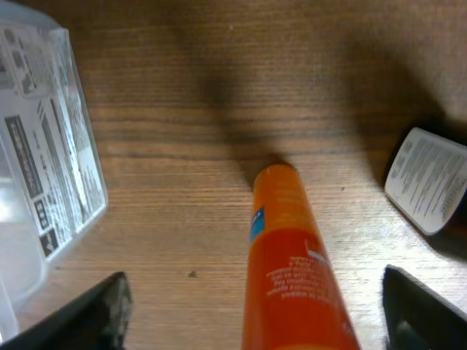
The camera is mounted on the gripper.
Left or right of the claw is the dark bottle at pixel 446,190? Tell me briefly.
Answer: Going by the photo, right.
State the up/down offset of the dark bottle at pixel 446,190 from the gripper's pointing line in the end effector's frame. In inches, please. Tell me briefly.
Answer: About 0.6 in up.
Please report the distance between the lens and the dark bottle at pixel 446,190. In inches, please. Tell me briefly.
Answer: 4.7 in.
